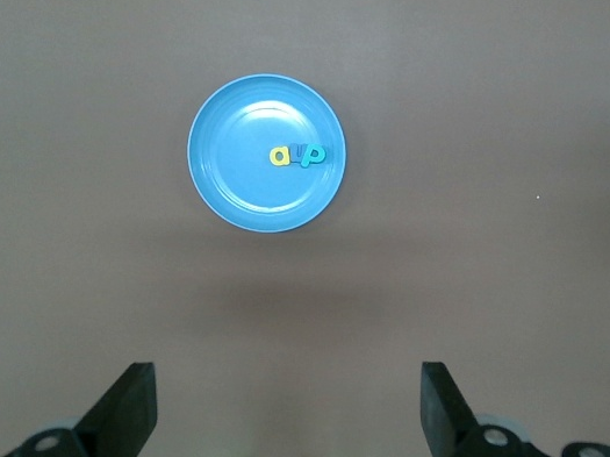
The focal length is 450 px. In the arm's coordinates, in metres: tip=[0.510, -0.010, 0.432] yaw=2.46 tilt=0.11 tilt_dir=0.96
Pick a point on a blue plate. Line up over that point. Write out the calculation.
Blue plate: pixel (234, 173)
Going straight down, the gripper lands at: (307, 184)
Error right in the image ~ -0.094 m
Error up in the image ~ 0.016 m
Image right, in the arm's axes = (cos(yaw), sin(yaw)) = (cos(2.46), sin(2.46)) = (-0.777, 0.630)
Image up, in the arm's axes = (-sin(yaw), cos(yaw)) = (-0.630, -0.777)
Move = error right * image right + error up * image up = -0.094 * (-0.777, 0.630) + 0.016 * (-0.630, -0.777) = (0.063, -0.072) m
Goal = tip + move = (0.510, -0.010) + (0.063, -0.072) = (0.573, -0.082) m
Distance to move = sqrt(0.063**2 + (-0.072)**2) = 0.096 m
Already lined up (within 0.02 m)? 0.096 >= 0.02, so no
